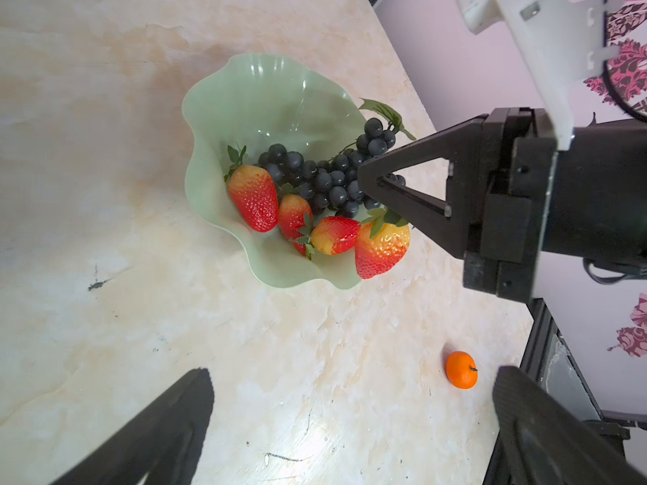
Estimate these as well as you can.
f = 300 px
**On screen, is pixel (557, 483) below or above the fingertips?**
Below

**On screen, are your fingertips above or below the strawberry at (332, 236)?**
Below

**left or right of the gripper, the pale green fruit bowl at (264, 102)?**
left

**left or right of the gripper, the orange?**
right

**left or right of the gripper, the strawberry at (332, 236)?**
left

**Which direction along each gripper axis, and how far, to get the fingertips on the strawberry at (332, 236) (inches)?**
left 0.5, down 2.2, forward 7.2

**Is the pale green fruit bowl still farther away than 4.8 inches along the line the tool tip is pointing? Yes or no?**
Yes

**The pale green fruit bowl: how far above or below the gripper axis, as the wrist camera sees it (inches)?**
up 1.8

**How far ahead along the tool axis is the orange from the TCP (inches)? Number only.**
8.0

